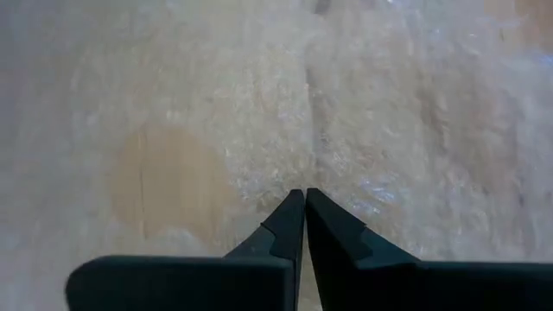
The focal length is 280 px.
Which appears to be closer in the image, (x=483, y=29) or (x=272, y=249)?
(x=272, y=249)

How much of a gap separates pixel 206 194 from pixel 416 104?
92mm

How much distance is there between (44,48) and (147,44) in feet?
0.166

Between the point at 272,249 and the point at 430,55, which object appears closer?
the point at 272,249

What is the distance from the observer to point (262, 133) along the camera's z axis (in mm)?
114

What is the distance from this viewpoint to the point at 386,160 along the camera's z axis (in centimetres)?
11.2

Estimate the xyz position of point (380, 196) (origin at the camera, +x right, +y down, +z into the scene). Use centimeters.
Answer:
(4.0, 1.5, 11.1)

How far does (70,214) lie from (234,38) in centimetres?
10.2

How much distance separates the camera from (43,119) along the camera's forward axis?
0.124 m

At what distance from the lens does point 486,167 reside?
0.109m

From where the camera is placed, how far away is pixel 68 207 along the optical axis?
0.116 m

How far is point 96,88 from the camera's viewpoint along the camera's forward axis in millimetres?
125

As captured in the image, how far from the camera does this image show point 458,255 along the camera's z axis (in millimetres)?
107

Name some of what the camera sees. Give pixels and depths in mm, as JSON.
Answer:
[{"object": "bubble wrap", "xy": [363, 130], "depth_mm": 114}]

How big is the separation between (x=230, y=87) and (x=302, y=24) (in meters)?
0.042

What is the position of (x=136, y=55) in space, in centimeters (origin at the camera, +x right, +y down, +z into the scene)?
(-6.4, -4.6, 12.6)

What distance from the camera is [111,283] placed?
0.035 meters
